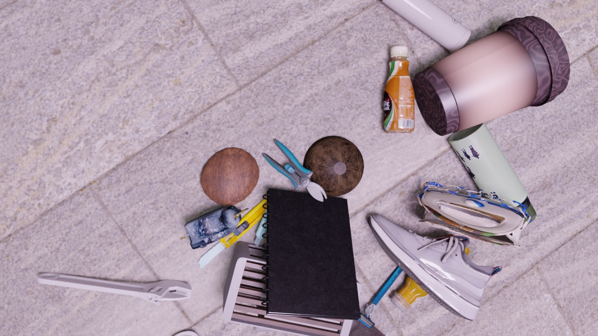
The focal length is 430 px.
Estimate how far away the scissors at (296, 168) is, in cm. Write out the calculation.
Edge pixels: (276, 145), (325, 192)
Actual size across the view ~ 12.8 cm
Size in pixels = sqrt((325 - 276)**2 + (192 - 145)**2) = 68 px
Distance from the camera = focal length * actual size / size in pixels = 430 * 12.8 / 68 = 80.9 cm
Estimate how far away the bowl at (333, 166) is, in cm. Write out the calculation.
Edge pixels: (303, 165), (364, 165)
Actual size across the view ~ 11.8 cm
Size in pixels = 364 - 303 = 61 px
Distance from the camera = focal length * actual size / size in pixels = 430 * 11.8 / 61 = 83.2 cm
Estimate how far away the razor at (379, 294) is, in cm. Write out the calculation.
Edge pixels: (398, 266), (366, 326)
Actual size across the view ~ 14.0 cm
Size in pixels = sqrt((398 - 366)**2 + (326 - 266)**2) = 68 px
Distance from the camera = focal length * actual size / size in pixels = 430 * 14.0 / 68 = 88.5 cm
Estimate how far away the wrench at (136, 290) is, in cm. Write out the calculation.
Edge pixels: (38, 282), (191, 292)
Actual size across the view ~ 28.1 cm
Size in pixels = sqrt((191 - 38)**2 + (292 - 282)**2) = 153 px
Distance from the camera = focal length * actual size / size in pixels = 430 * 28.1 / 153 = 79.0 cm
